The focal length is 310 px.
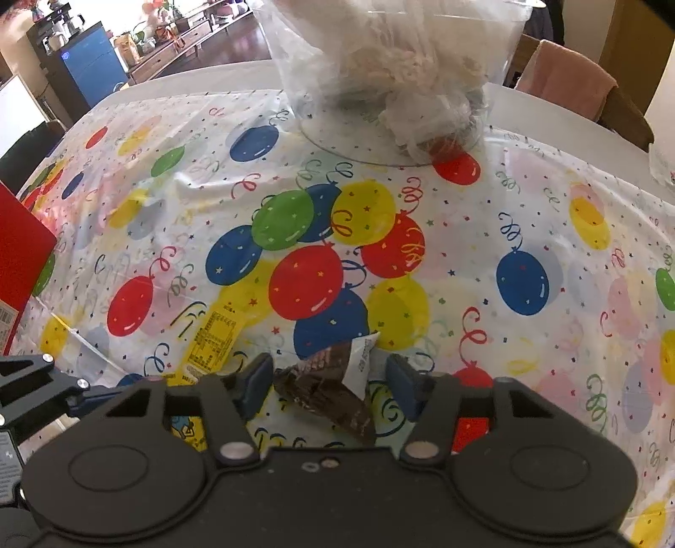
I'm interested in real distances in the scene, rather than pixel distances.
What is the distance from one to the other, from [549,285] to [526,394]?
13.9cm

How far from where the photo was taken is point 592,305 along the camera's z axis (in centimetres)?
16.2

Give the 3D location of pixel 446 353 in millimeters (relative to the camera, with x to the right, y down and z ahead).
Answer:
(64, 37, 165)

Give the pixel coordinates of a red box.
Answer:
(21, 261)

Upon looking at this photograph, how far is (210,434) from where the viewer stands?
61mm

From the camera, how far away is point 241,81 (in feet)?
1.096

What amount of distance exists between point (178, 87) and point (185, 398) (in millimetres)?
478

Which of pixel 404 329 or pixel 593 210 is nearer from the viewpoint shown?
pixel 404 329

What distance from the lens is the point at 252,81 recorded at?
32.9 centimetres

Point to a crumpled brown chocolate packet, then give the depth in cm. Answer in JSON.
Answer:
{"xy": [325, 388], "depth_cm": 13.0}

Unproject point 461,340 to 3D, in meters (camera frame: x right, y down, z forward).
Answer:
(0.074, 0.030, 0.167)

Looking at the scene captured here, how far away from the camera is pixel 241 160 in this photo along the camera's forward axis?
254 mm

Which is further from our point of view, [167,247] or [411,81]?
[167,247]

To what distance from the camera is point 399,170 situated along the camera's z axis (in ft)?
0.747

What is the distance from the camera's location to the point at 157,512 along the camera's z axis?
36mm

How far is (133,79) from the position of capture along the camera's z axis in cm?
161.8

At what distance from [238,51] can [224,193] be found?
294.9 centimetres

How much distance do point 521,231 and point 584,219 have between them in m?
0.076

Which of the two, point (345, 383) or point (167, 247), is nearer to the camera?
point (345, 383)
